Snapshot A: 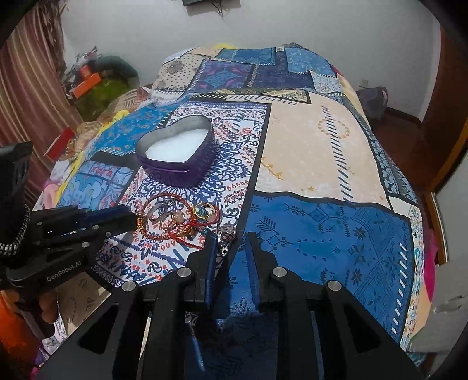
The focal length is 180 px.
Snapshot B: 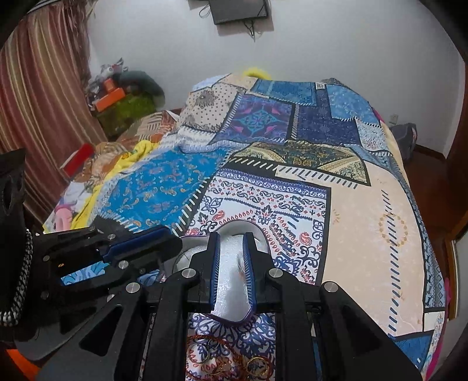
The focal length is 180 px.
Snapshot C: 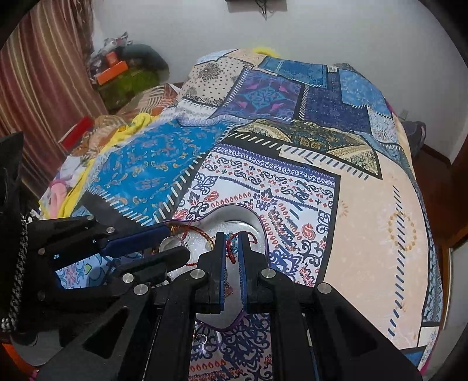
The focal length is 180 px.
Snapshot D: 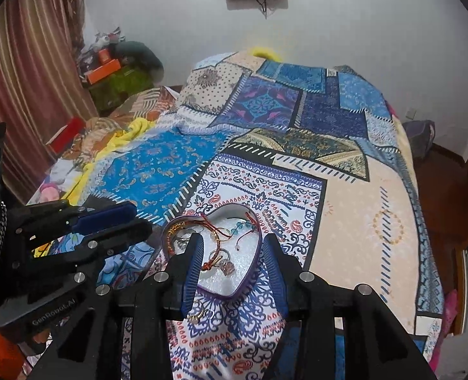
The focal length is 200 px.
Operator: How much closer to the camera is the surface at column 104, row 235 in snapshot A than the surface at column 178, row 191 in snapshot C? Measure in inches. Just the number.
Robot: 3.1
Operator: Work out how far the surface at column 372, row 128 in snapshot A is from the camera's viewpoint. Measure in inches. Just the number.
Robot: 39.4
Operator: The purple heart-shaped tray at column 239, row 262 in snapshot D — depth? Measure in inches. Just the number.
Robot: 6.9
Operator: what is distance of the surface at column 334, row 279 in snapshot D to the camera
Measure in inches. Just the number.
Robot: 7.0
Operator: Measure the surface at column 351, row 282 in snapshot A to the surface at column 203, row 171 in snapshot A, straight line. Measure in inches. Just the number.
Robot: 6.8
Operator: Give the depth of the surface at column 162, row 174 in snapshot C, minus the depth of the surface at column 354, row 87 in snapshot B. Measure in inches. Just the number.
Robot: -27.2
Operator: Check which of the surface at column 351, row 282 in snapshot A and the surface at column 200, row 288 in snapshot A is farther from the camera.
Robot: surface at column 351, row 282 in snapshot A
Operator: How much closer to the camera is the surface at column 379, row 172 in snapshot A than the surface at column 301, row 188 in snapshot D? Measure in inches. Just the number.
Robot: 3.2
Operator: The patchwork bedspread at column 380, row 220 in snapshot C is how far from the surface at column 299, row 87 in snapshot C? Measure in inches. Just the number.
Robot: 18.7
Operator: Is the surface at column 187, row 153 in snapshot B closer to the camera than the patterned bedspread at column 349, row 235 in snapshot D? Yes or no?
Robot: No.
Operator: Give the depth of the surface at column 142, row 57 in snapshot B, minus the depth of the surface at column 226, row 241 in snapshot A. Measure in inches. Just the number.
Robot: 43.0
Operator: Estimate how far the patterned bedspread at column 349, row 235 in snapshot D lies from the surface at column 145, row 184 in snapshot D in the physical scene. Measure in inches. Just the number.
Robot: 11.9
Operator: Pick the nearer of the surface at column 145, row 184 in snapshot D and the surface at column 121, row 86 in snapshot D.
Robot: surface at column 145, row 184 in snapshot D
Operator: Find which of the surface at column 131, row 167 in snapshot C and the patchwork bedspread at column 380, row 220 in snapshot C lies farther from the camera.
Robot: surface at column 131, row 167 in snapshot C
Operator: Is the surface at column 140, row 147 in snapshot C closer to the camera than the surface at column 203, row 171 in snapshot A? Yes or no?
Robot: No.
